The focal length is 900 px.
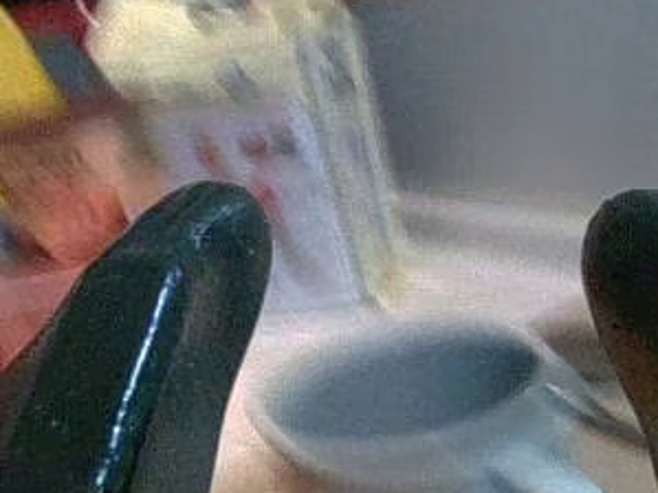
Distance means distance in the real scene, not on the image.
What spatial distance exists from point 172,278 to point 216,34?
46.7 cm

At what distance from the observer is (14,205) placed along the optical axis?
46.4 cm

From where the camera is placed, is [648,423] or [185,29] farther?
[185,29]

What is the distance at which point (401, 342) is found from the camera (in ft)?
0.939

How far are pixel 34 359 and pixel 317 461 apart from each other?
0.173 m

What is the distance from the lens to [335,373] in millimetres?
279

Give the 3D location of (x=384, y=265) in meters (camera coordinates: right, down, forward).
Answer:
(0.035, 0.011, 0.574)

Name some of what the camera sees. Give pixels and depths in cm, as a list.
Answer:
- mug [441,491]: 22.8 cm

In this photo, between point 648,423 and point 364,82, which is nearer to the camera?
point 648,423

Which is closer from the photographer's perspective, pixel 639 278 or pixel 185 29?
pixel 639 278

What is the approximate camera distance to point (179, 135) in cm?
52.3

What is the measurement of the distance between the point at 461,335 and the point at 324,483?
0.219ft

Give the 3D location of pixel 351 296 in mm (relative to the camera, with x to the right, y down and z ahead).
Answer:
(13, 29, 543)

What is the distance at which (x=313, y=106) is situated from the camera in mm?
500

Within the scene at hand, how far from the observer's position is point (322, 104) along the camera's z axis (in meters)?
0.508

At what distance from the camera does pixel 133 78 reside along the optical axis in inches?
20.57

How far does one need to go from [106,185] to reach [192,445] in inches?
14.81

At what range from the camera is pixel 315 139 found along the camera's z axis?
0.505 m
